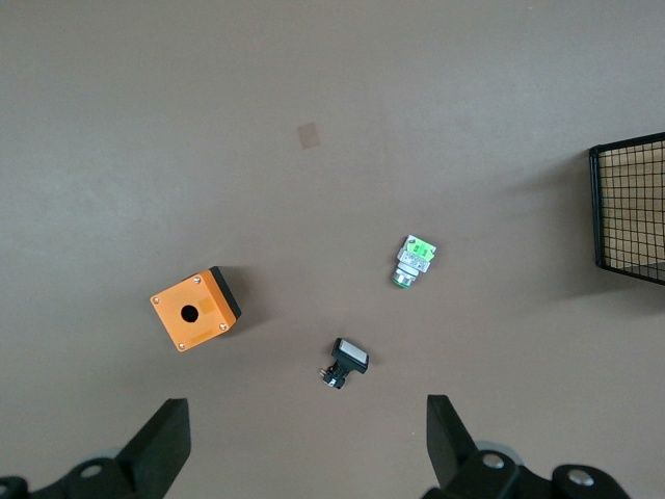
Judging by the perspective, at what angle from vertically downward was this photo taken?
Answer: 8°
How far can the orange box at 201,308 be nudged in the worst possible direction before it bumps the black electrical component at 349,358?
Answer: 5.0 in
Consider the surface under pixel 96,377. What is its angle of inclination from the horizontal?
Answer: 0°
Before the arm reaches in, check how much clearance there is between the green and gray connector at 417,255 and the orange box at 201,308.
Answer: 7.9 in
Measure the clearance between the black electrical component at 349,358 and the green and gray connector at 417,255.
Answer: 4.0 in
